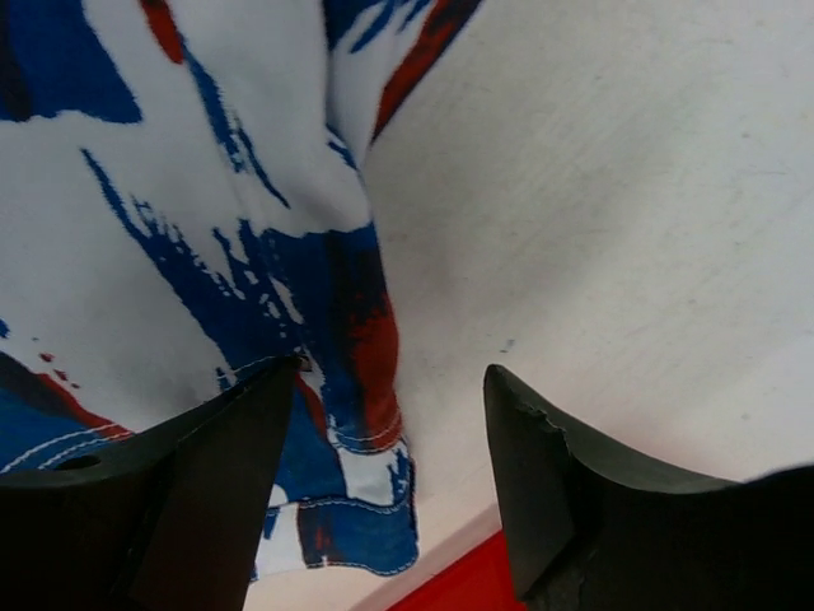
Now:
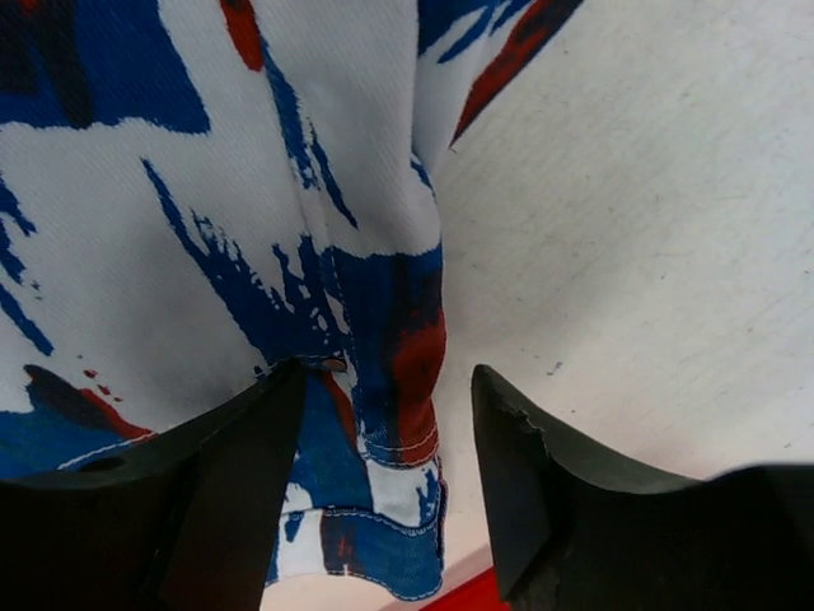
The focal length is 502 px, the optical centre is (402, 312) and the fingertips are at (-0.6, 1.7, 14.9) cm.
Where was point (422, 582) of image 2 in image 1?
[400, 555]
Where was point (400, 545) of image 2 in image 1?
[376, 525]
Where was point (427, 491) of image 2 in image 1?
[398, 468]
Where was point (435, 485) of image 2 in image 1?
[405, 462]
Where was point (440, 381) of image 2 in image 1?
[398, 362]
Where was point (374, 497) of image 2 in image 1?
[347, 482]
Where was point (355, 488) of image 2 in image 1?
[329, 477]
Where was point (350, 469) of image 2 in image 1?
[323, 459]
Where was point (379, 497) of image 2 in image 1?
[353, 481]
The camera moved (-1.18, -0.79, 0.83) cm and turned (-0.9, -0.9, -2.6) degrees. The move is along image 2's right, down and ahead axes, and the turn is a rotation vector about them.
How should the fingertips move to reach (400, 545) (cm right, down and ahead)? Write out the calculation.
Same point in image 1: (376, 525)
Lens distortion: small
Corrected for the turn = (376, 525) rotated by (0.9, 0.9, 2.6) degrees = (375, 514)
Parallax in y = 514 - 545 = -31 px
Pixels from centre = 514 - 312 = 202 px
Depth = (focal length * move down - pixels from centre * move ahead) / parallax = (502 * (-0.79) - 202 * 0.83) / (-31) = (-396.58 - 167.66) / (-31) = -564.24 / (-31) = 18.2 cm
Right of the camera = (x - centre x) * depth / focal length = (400 - 402) * 18.2 / 502 = -0.1 cm
Down from the camera = (y - centre y) * depth / focal length = (545 - 312) * 18.2 / 502 = 8.4 cm
Offset = (right, down, depth) - fingertips = (-0.1, 8.4, 18.2) - (-0.6, 1.7, 14.9) = (0.5, 6.7, 3.3) cm
Between the fingers? no
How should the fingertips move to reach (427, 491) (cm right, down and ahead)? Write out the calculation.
Same point in image 1: (398, 468)
Lens distortion: small
Corrected for the turn = (398, 468) rotated by (0.9, 0.9, 2.6) degrees = (399, 459)
Parallax in y = 459 - 491 = -32 px
Pixels from centre = 459 - 312 = 147 px
Depth = (focal length * move down - pixels from centre * move ahead) / parallax = (502 * (-0.79) - 147 * 0.83) / (-32) = (-396.58 - 122.01) / (-32) = -518.59 / (-32) = 16.2 cm
Right of the camera = (x - centre x) * depth / focal length = (427 - 402) * 16.2 / 502 = 0.8 cm
Down from the camera = (y - centre y) * depth / focal length = (491 - 312) * 16.2 / 502 = 5.8 cm
Offset = (right, down, depth) - fingertips = (0.8, 5.8, 16.2) - (-0.6, 1.7, 14.9) = (1.4, 4.1, 1.3) cm
Between the fingers? no
